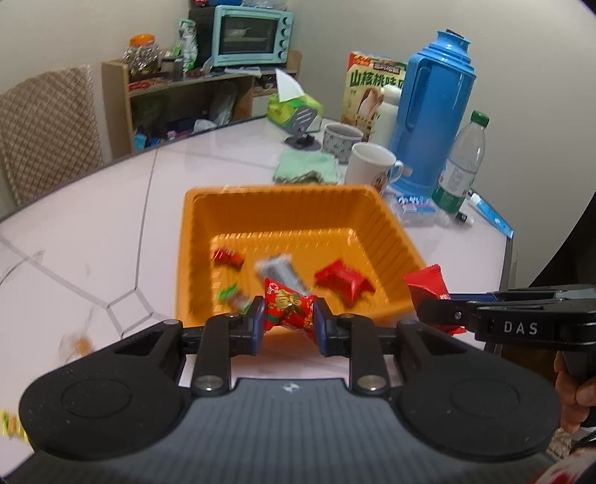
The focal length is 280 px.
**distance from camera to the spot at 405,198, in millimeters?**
It's roughly 470 millimeters from the lens.

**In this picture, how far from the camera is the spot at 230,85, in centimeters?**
The spot at 230,85 sits about 117.4 centimeters away.

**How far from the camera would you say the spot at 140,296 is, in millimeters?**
I'd say 292 millimeters.

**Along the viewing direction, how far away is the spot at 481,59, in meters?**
It's about 0.678 meters away.

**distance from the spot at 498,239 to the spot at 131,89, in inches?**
Around 46.4 inches.

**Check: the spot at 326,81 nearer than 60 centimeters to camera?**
No.

